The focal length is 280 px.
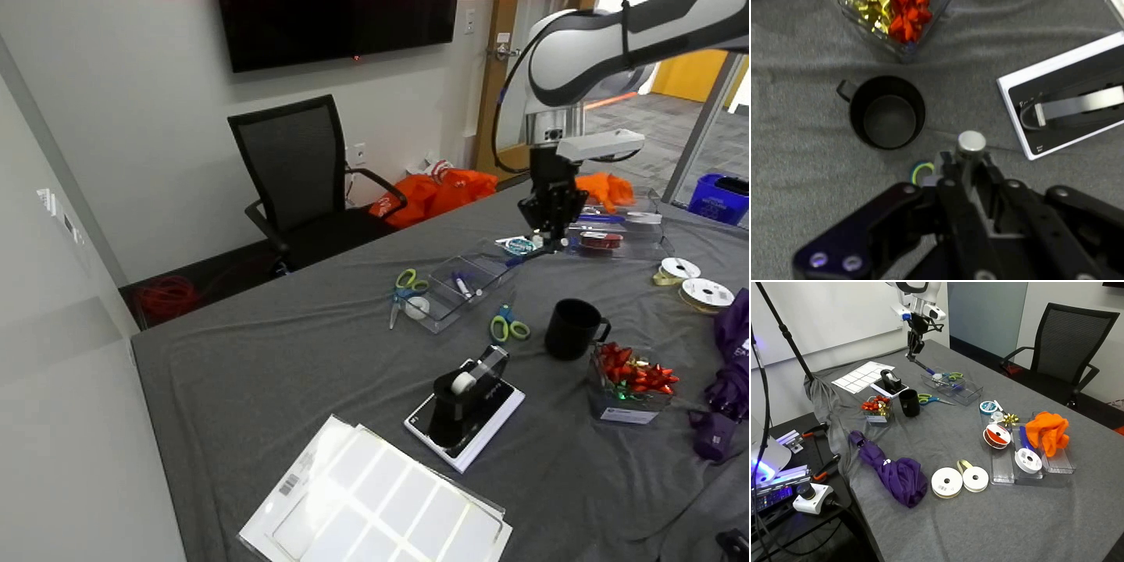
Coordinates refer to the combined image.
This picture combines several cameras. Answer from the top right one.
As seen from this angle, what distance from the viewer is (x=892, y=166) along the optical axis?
0.40 metres

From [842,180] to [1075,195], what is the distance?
33.3 centimetres

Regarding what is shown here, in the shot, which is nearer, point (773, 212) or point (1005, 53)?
point (773, 212)

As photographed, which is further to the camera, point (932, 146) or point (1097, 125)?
point (1097, 125)

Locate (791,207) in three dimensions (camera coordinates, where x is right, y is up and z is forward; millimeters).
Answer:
(-203, -93, 382)

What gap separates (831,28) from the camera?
39.7 cm

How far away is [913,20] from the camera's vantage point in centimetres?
30.7

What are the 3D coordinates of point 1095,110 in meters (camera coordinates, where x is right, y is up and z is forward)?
(0.199, 0.037, 0.376)

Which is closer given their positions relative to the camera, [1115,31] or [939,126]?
[939,126]

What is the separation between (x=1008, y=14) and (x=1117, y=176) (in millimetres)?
289

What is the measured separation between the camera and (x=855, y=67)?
1.314 ft

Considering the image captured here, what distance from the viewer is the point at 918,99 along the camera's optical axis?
0.34 meters

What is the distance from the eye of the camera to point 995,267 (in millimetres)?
74

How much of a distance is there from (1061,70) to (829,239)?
425mm

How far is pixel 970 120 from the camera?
42.0cm

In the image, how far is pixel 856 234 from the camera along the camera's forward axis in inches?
3.57

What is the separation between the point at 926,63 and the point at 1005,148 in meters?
0.17
